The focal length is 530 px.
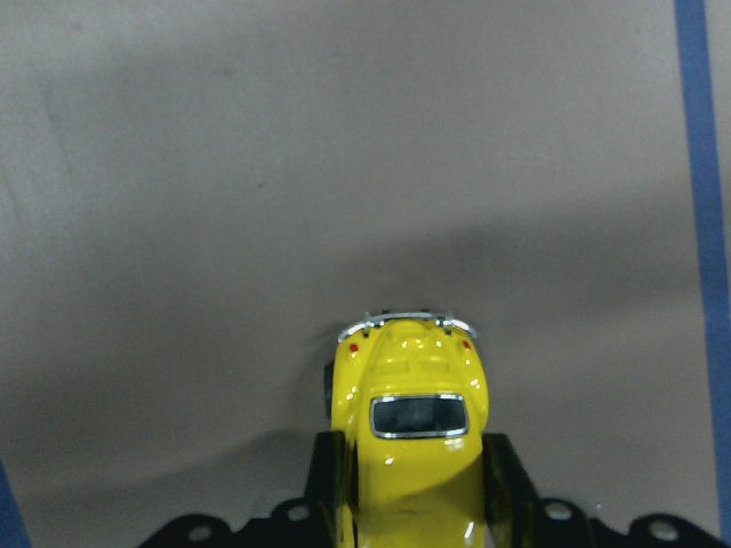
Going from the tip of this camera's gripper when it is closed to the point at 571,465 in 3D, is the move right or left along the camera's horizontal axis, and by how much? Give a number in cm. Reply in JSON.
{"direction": "right", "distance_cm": 6.0}

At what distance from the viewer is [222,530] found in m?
0.104

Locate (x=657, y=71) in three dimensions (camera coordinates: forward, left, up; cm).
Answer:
(16.7, -9.1, 6.4)

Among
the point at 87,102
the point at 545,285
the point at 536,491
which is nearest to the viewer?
the point at 536,491

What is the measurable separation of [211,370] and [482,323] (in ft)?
0.295

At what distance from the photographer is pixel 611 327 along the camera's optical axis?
0.181m

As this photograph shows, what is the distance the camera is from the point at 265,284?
0.547ft

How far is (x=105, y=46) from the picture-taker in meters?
0.150

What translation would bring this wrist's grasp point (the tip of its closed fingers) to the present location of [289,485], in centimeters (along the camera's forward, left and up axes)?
(1.9, 3.9, -1.4)

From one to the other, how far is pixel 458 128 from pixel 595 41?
50 millimetres

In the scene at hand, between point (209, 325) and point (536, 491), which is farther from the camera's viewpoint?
point (209, 325)

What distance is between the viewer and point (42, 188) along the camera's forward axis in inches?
6.12

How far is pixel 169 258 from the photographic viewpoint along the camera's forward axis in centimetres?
16.3

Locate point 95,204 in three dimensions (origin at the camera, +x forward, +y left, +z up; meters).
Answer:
(0.158, 0.082, 0.020)

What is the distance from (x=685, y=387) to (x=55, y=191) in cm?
21.8

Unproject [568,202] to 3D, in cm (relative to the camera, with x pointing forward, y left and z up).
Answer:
(17.2, -6.4, 2.3)

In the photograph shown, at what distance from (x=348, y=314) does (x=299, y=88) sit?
71 mm

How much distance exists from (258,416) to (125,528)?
60mm

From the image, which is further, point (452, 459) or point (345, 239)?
point (345, 239)

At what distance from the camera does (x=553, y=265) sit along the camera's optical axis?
175 mm

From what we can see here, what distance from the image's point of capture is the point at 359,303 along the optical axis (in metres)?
0.171

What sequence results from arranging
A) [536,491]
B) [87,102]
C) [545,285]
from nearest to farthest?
1. [536,491]
2. [87,102]
3. [545,285]

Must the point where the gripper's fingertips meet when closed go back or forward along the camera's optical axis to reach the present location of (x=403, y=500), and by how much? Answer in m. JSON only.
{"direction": "back", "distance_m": 0.025}

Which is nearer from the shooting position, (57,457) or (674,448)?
(57,457)

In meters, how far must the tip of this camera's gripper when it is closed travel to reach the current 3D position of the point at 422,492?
0.025

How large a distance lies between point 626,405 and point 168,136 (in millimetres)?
177

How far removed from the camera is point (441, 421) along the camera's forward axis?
13.9 centimetres
